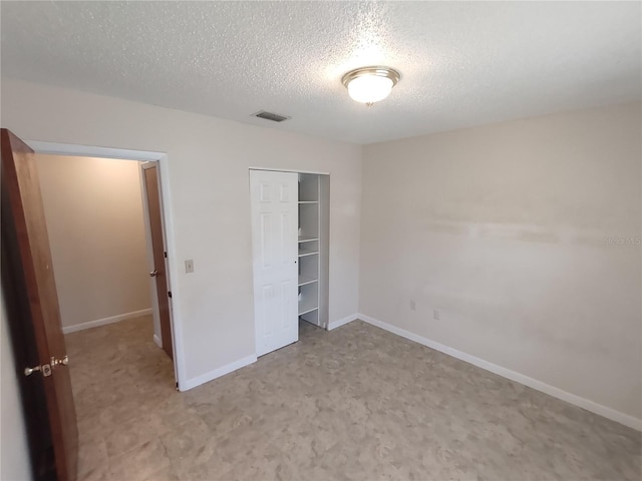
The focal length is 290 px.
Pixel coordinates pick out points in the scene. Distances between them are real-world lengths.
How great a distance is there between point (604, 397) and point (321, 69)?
3.28m

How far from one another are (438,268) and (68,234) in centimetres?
463

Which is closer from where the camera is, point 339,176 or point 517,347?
point 517,347

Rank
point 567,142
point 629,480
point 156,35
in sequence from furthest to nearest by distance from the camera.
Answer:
point 567,142 → point 629,480 → point 156,35

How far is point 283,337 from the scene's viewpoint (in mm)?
3504

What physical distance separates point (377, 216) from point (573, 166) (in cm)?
199

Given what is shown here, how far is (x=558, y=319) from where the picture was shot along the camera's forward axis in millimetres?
2533

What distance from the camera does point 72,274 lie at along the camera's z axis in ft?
12.6

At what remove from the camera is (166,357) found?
10.6ft

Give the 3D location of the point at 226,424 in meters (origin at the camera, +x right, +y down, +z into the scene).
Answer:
(-0.75, 1.45, 2.29)

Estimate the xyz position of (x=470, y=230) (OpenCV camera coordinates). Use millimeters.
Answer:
(1545, -98, 3004)

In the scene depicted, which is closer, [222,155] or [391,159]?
[222,155]

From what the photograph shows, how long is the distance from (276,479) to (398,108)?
275cm

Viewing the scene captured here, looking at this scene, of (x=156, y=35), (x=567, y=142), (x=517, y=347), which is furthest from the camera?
(x=517, y=347)

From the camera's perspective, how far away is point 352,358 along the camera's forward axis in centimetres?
324

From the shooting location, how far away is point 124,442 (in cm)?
211

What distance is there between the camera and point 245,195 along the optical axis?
2873 mm

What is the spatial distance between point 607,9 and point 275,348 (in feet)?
11.7

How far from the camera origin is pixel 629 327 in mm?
2219

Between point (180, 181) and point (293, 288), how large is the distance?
176cm

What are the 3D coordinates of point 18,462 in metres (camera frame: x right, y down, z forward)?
(-1.44, 1.06, 1.39)

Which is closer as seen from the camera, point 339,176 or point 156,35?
point 156,35

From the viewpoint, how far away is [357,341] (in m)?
3.61
